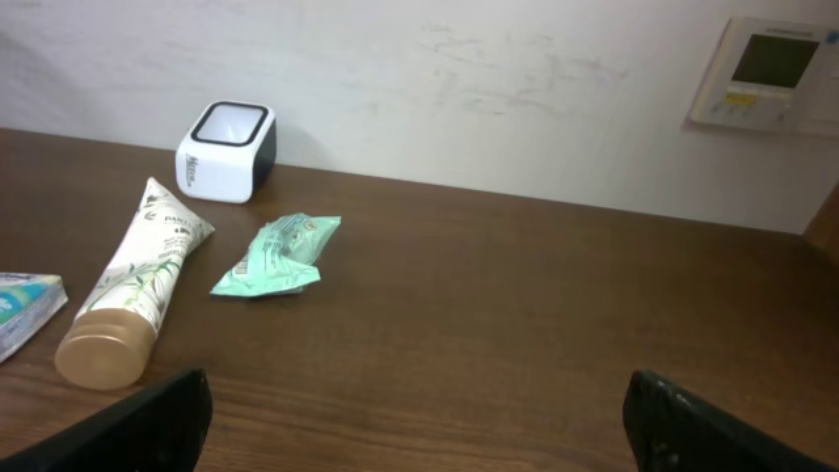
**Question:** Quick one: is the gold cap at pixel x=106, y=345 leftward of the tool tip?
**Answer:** Yes

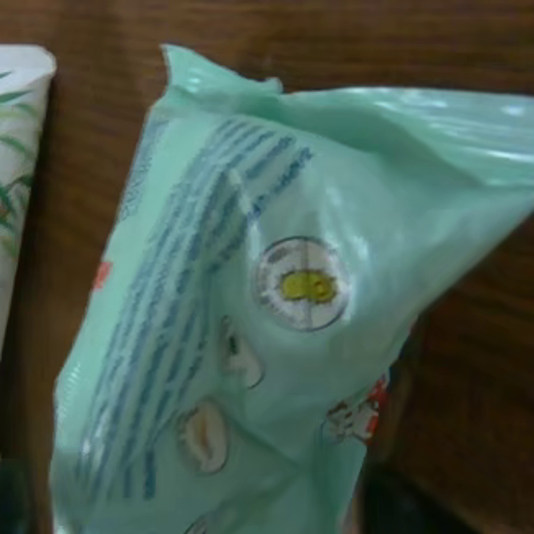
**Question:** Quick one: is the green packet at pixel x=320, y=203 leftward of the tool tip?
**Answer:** No

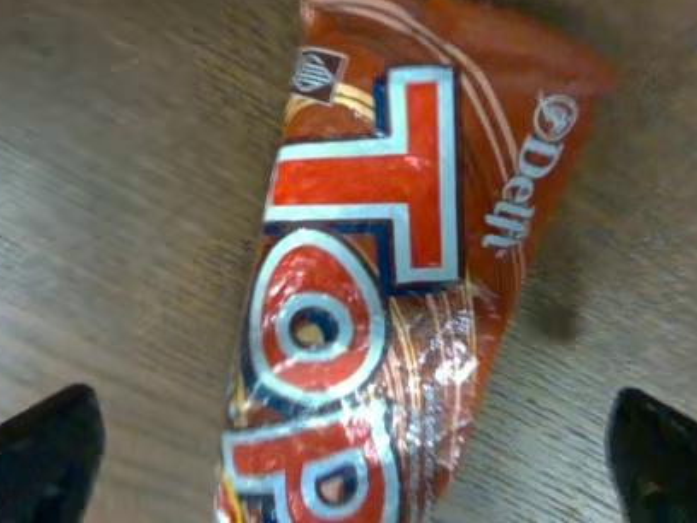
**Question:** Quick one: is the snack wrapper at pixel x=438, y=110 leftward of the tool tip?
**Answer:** No

